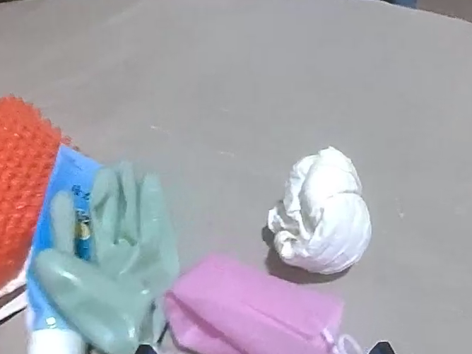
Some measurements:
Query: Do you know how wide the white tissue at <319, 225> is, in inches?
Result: 1.9 inches.
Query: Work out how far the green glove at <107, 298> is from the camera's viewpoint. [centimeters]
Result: 16.6 centimeters.
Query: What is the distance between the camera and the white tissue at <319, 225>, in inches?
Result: 7.1 inches.
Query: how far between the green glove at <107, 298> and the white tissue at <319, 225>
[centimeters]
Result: 9.2 centimeters.
